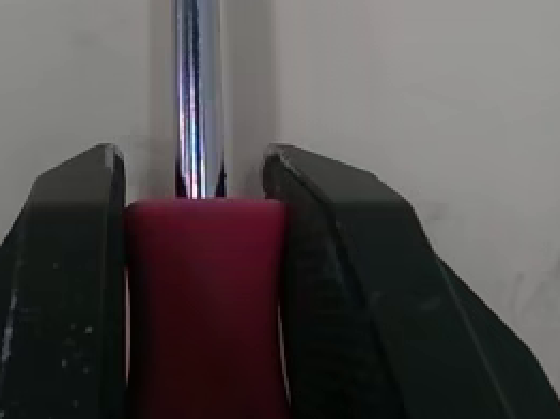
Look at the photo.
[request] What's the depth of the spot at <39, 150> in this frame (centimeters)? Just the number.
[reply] 11.0
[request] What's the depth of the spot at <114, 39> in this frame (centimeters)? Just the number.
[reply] 11.2
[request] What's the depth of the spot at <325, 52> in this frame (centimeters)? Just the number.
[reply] 11.4
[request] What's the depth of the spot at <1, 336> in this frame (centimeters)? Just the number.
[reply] 6.4
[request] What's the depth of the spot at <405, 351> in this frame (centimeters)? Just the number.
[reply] 6.7
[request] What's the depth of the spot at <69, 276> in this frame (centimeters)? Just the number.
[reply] 6.8
